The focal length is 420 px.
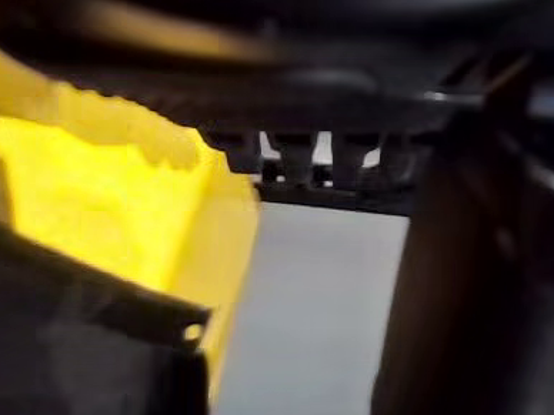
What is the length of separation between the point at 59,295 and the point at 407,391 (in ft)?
0.342

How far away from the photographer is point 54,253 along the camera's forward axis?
0.449 feet

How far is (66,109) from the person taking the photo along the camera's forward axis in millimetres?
168

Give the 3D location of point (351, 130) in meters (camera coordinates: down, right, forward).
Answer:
(-0.013, 0.013, 0.074)

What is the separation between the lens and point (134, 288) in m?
0.185

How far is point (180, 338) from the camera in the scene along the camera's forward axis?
205 mm

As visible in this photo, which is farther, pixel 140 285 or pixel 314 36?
pixel 140 285

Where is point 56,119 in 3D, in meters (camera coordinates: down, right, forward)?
(-0.031, -0.078, 0.163)

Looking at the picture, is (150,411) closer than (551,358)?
No

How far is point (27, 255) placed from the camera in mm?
119

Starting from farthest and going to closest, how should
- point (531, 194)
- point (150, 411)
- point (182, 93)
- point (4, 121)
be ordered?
1. point (150, 411)
2. point (4, 121)
3. point (182, 93)
4. point (531, 194)

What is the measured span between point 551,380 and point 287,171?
0.330 ft

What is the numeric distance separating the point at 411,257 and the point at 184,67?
0.040 m

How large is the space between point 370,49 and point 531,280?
3.0cm

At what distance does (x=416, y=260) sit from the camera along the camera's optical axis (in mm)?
59

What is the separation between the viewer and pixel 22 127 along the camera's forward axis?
0.148 m

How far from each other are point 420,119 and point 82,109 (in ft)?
0.498

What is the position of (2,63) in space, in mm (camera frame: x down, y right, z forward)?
(-42, -80, 137)

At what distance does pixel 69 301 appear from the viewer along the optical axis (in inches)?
5.14

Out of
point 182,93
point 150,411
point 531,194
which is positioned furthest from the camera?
point 150,411

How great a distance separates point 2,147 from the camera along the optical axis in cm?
14.2

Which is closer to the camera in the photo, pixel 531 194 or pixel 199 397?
pixel 531 194

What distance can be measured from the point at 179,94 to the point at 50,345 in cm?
9.9
